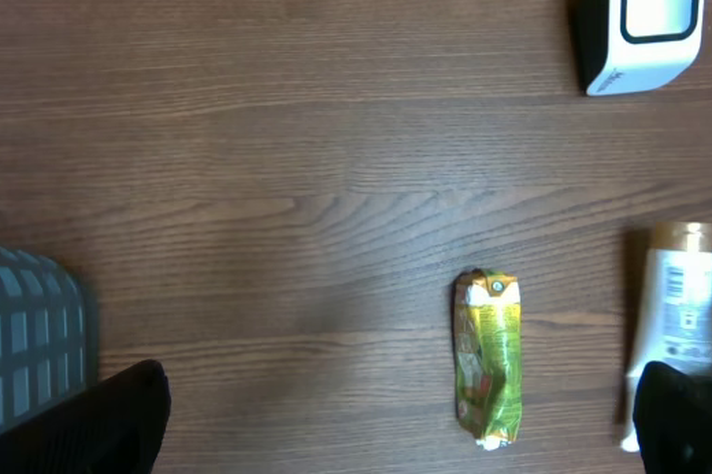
If the gripper were to line up with the grey basket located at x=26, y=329, would it shift left or right? -> left
What lateral correction lines the TCP up with the barcode label? Answer in m. Use signs: + is right. -> 0.249
Left of the end effector or right of it, where's the green tea pouch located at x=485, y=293? -> right
Along the gripper's pointing direction, how far is the fingertip plane from the green tea pouch? Answer in m. -> 0.233
